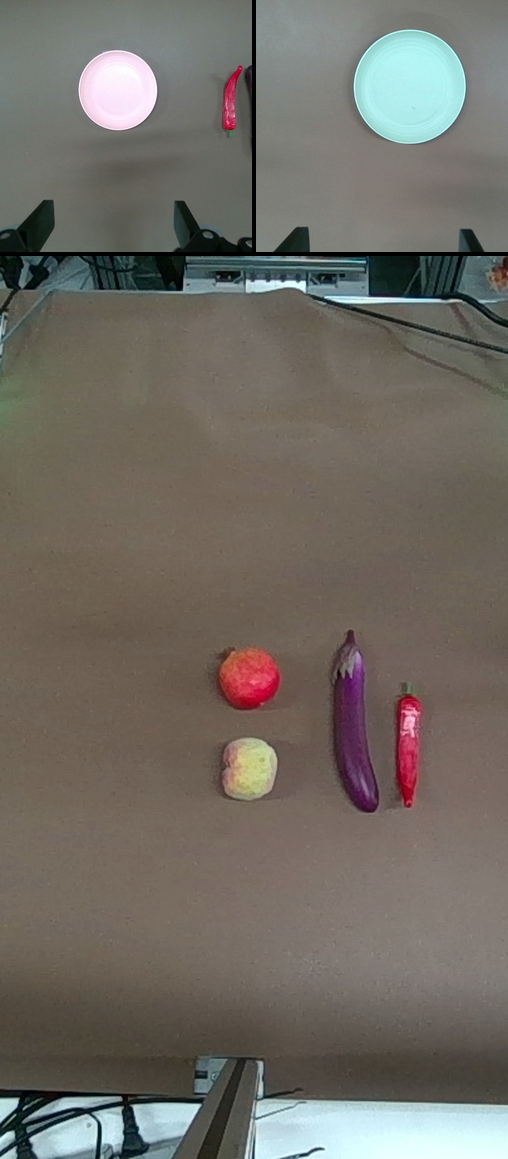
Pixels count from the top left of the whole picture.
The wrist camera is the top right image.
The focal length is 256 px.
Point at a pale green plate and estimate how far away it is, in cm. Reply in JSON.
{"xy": [409, 86], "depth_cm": 53.4}
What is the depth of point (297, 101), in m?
0.537
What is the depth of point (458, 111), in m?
0.534
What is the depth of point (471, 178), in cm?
59.1
